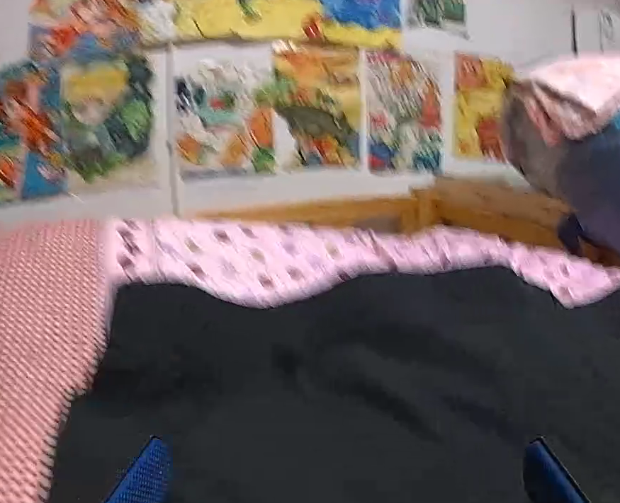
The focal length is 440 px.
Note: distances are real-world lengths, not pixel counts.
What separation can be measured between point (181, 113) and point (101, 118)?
215mm

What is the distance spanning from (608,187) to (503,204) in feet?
1.313

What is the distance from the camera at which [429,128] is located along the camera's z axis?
1.316 metres

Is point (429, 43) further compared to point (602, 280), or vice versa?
point (429, 43)

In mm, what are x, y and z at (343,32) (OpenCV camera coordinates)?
(82, -638, 1156)

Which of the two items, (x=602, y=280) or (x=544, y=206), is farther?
(x=544, y=206)

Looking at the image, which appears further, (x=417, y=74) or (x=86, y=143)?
(x=417, y=74)

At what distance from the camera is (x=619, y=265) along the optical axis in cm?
62.6

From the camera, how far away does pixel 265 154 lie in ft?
3.885

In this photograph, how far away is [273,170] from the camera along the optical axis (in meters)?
1.203

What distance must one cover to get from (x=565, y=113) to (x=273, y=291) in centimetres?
60.4

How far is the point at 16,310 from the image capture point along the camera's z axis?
0.361 meters

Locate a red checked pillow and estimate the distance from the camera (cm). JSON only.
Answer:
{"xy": [1, 354], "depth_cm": 30.9}

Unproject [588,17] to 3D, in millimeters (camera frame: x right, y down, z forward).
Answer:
(1060, -997, 1311)

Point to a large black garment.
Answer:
(390,425)

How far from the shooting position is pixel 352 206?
1234 mm

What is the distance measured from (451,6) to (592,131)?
2.769ft

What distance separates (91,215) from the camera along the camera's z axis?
3.513 feet

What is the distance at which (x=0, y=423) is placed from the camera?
23.9 cm
